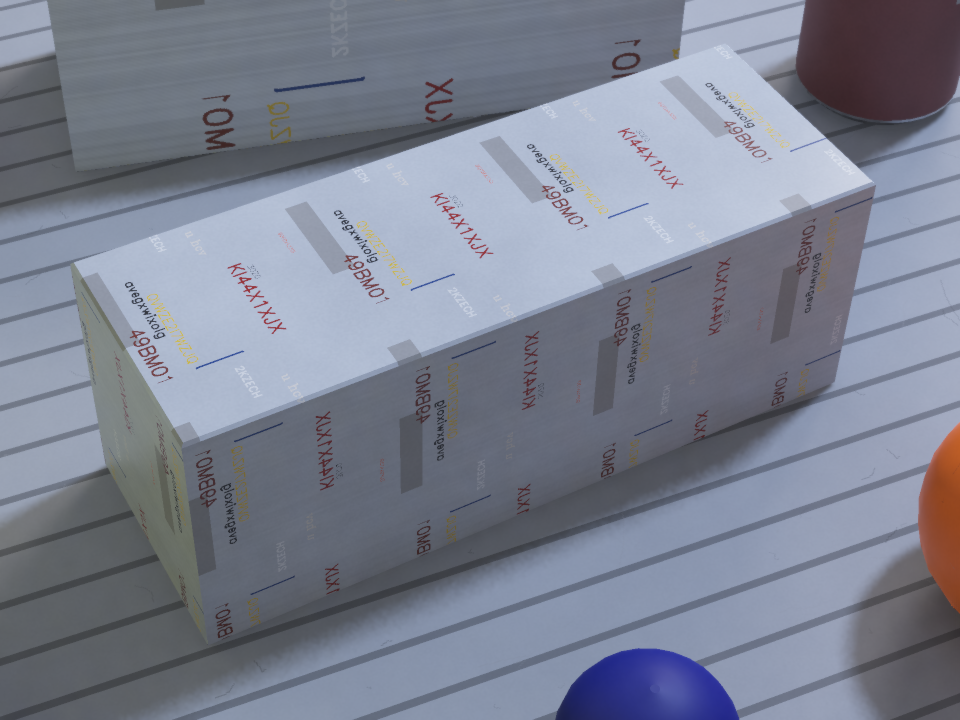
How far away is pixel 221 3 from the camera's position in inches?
22.76

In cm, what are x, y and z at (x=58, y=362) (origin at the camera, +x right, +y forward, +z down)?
(-11.9, 55.1, 0.1)

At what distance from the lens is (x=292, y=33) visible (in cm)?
59.2

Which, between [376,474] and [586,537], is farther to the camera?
[586,537]

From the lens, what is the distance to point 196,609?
48.0 cm

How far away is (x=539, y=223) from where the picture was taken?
0.485 m

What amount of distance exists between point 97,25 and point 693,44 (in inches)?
8.06

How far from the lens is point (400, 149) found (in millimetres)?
620

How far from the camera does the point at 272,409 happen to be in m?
0.439

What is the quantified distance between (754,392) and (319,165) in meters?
0.165

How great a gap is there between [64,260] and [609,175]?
0.583 ft

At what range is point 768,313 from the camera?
0.512 metres

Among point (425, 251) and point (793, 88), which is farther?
point (793, 88)

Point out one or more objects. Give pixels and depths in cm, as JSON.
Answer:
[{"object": "box", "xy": [466, 330], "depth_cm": 45.8}]

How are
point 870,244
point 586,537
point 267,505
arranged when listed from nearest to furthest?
point 267,505 < point 586,537 < point 870,244

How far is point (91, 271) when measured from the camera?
470mm

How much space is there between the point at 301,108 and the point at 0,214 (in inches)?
3.85

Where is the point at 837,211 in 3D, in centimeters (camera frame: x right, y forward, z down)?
(9.1, 49.8, -3.8)
